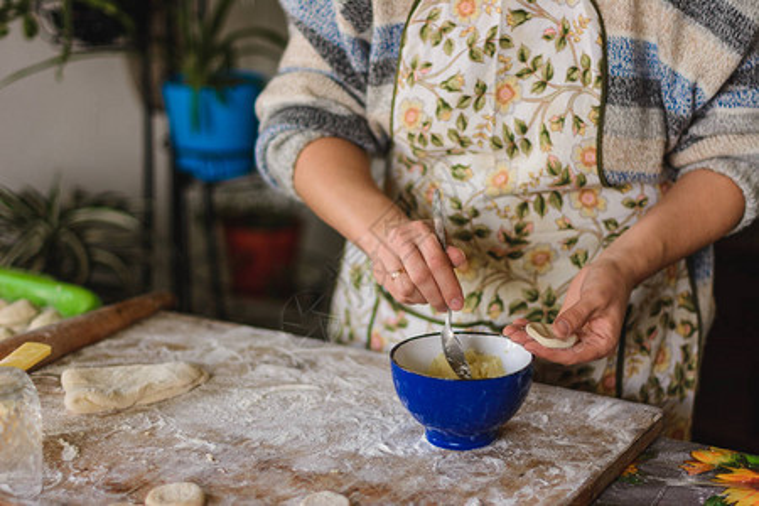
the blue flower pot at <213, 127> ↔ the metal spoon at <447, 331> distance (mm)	1060
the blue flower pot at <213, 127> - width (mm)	158
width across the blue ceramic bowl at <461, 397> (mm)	112
